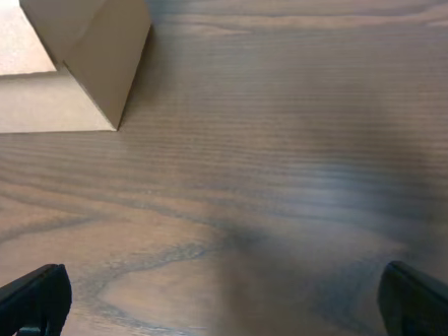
Which way is the cardboard at pixel (18,55) from the fingertips, left or right, and how far?
A) left 11.5 centimeters B) right 11.5 centimeters
Answer: A
How far forward, along the gripper's axis, is the cardboard at pixel (18,55) from the tips of the jaws?
A) 12.1 centimeters B) 6.5 centimeters
Answer: A
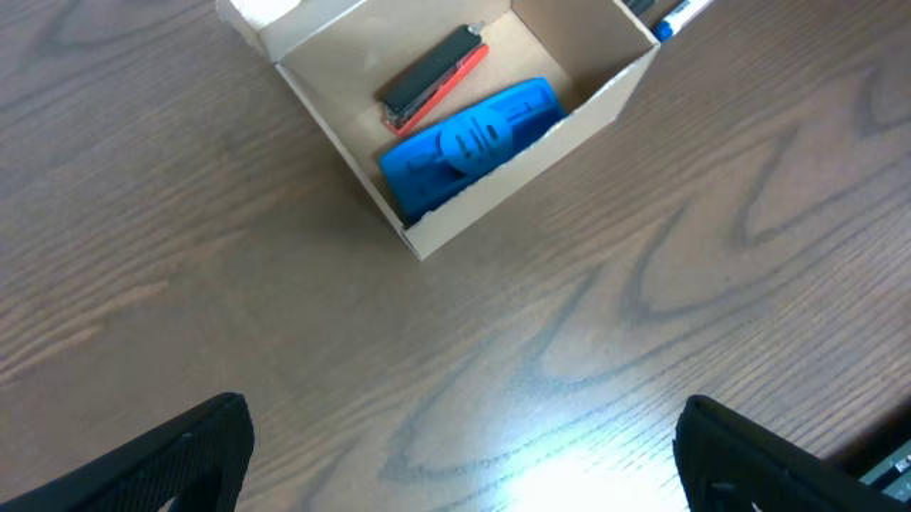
Which way is the cardboard at pixel (339,44) from the fingertips, left or right, and how far?
A) left 7.8 centimeters B) right 7.8 centimeters
Answer: A
How far forward, along the gripper's axis, is the cardboard at pixel (339,44) from the tips of the jaws?
A) 16.1 centimeters B) 26.1 centimeters
Answer: B
